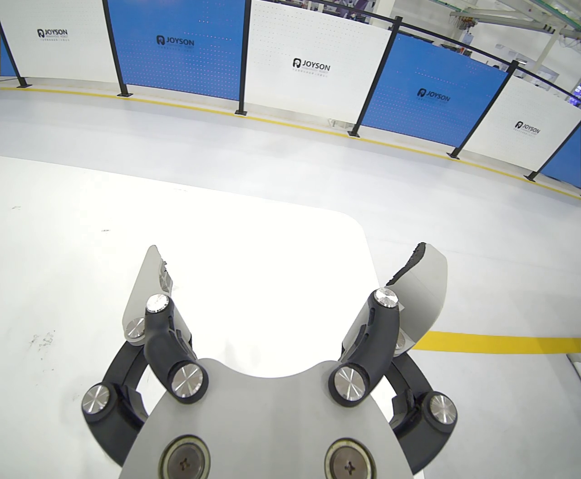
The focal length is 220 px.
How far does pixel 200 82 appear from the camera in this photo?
6.188 ft

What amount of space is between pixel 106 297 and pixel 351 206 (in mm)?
1383

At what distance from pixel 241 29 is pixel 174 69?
679 millimetres

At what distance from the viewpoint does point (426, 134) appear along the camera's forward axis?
192.5cm

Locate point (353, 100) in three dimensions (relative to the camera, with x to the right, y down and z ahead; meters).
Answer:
(0.672, -1.150, 1.823)

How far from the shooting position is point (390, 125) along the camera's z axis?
1918 millimetres

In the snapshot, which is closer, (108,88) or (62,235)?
(62,235)

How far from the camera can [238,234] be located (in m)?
0.369

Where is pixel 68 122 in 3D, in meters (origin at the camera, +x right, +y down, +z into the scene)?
(-1.641, -0.883, 1.652)

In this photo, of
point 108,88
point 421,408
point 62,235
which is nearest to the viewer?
point 421,408

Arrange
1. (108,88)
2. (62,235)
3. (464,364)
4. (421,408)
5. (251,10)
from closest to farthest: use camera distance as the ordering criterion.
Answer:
(421,408) → (62,235) → (464,364) → (251,10) → (108,88)

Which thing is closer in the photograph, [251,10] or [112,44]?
[251,10]

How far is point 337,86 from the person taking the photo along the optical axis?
1.769 metres

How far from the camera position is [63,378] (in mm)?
204

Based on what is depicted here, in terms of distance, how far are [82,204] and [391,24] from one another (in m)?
2.202

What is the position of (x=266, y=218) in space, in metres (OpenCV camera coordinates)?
(-0.019, -0.026, 0.405)

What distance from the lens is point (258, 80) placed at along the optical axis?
5.975ft

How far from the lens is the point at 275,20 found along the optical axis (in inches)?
59.83

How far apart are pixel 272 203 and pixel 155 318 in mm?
367

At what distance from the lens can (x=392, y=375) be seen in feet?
0.267

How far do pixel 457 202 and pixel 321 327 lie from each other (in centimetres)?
204.2

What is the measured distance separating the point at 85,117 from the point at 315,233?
233.1 cm

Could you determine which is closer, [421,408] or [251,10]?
[421,408]
